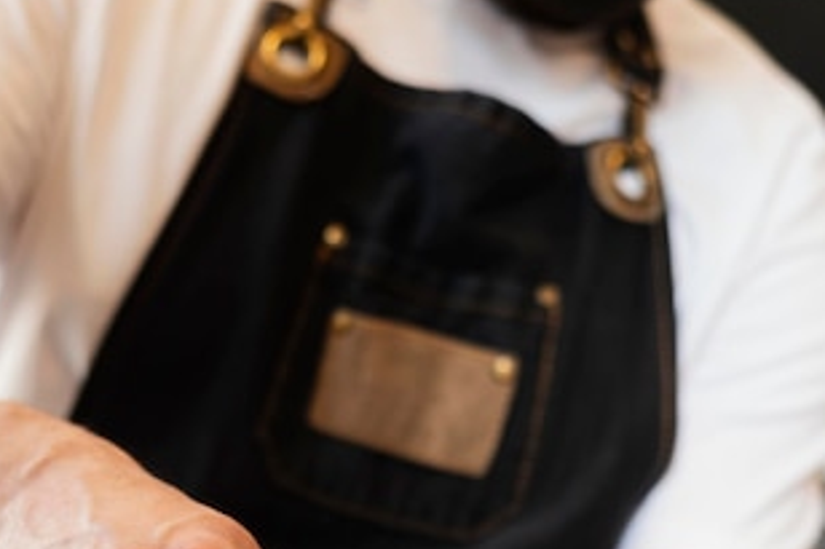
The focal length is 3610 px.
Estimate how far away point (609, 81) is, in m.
1.624
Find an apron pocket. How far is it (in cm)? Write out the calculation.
Pixel: (413, 392)
Edges: (285, 352), (539, 432)
Apparent span = sqrt((539 - 285)^2 + (432 - 352)^2) = 266 px
Actual span: about 11.5 cm
Distance = focal length * actual span / apparent span = 3610 * 11.5 / 266 = 156.1 cm
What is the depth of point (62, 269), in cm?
150.8
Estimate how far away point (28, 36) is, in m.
1.449
